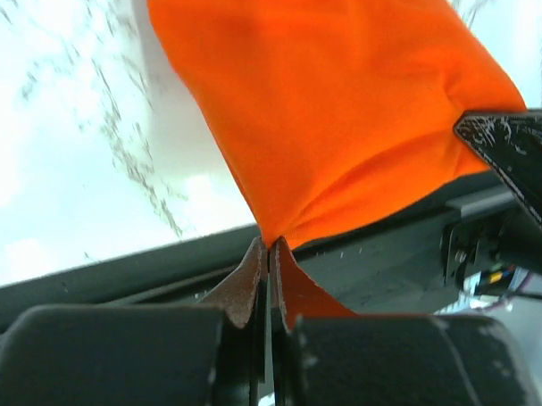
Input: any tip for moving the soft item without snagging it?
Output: Keep the pinch firm and lift it slowly clear of the table edge before moving sideways.
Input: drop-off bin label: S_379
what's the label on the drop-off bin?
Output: S_379
Input: How far back from the lens is pixel (371, 120)?
Output: about 16.2 centimetres
Input: Depth-wise, pixel (461, 186) or the cloth at (330, 112): which comes first?
Output: the cloth at (330, 112)
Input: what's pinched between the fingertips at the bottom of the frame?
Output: an orange cloth
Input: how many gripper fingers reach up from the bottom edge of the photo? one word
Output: Two
Input: How far back from pixel (235, 84) is pixel (446, 234) along the optical axis?
Output: about 18.1 centimetres
